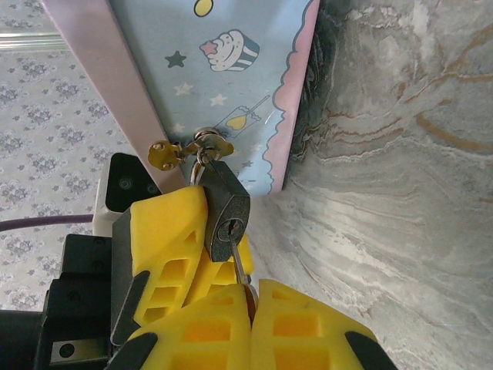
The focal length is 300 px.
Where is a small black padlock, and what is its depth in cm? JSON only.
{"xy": [228, 200], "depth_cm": 10.9}
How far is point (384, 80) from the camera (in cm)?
10.1
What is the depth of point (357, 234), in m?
0.132
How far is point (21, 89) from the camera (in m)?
0.693
